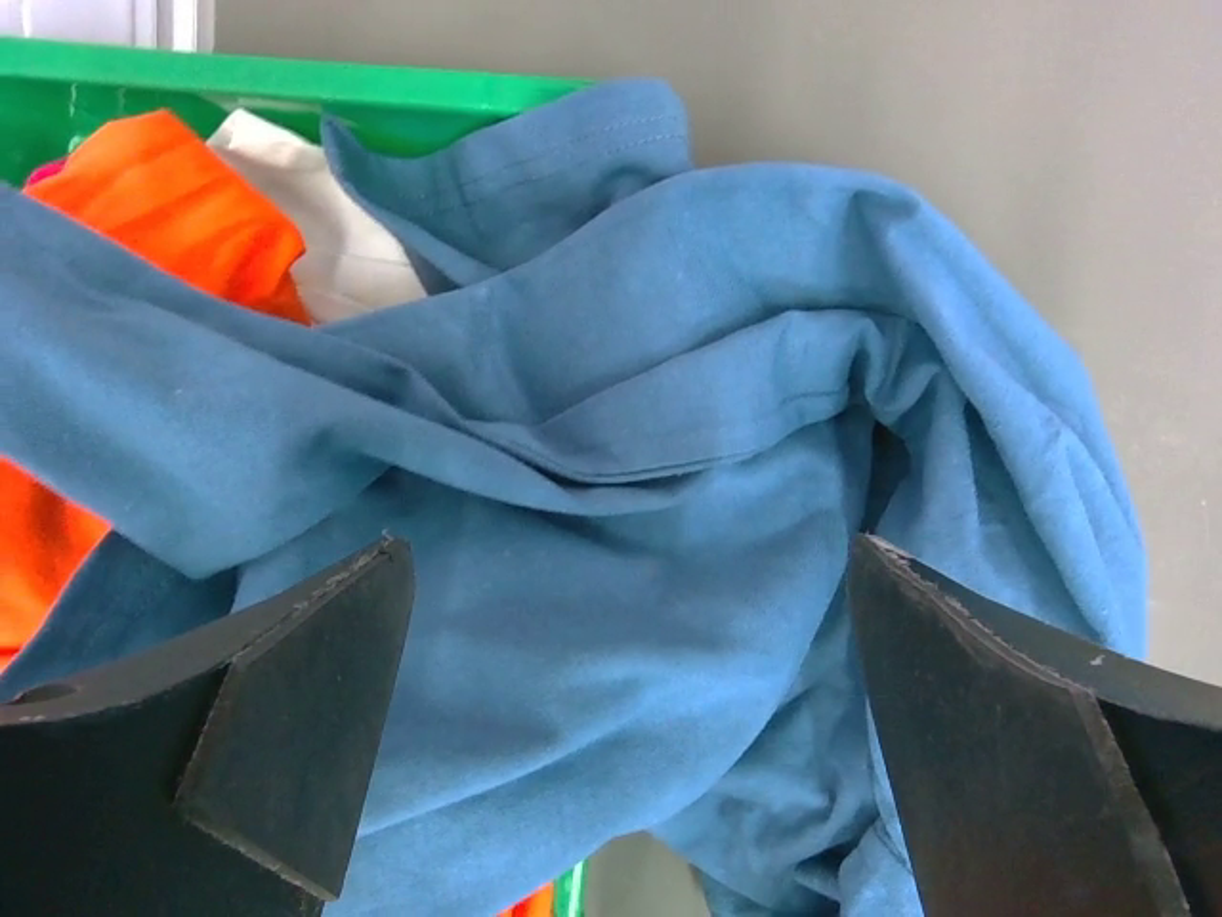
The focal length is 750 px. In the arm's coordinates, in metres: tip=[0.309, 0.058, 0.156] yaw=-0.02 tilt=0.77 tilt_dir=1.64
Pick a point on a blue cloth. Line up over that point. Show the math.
Blue cloth: at (625, 449)
Going straight down, the gripper lands at: (643, 511)
Error right in the picture ≈ -0.005 m
Error up in the picture ≈ 0.017 m
Picture right, in the arm's axes = (cos(yaw), sin(yaw)) = (cos(-0.02), sin(-0.02)) = (1.000, -0.020)
Picture up, in the arm's axes = (-sin(yaw), cos(yaw)) = (0.020, 1.000)
Move = error right × picture right + error up × picture up = -0.005 × (1.000, -0.020) + 0.017 × (0.020, 1.000) = (-0.005, 0.017) m
Goal = tip + move = (0.309, 0.058) + (-0.005, 0.017) = (0.304, 0.075) m
Distance to move = √((-0.005)² + 0.017²) = 0.018 m
Lined up before the move (within 0.02 m)? 0.018 < 0.02, so yes
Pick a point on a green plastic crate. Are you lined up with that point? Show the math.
Green plastic crate: at (62, 90)
Going straight down, the gripper lands at: (643, 511)
Error right in the picture ≈ -0.196 m
Error up in the picture ≈ 0.131 m
Picture right, in the arm's axes = (cos(yaw), sin(yaw)) = (cos(-0.02), sin(-0.02)) = (1.000, -0.020)
Picture up, in the arm's axes = (-sin(yaw), cos(yaw)) = (0.020, 1.000)
Move = error right × picture right + error up × picture up = -0.196 × (1.000, -0.020) + 0.131 × (0.020, 1.000) = (-0.193, 0.135) m
Goal = tip + move = (0.309, 0.058) + (-0.193, 0.135) = (0.116, 0.193) m
Distance to move = √((-0.193)² + 0.135²) = 0.236 m
Lined up (within 0.02 m)? 0.236 ≥ 0.02, so no
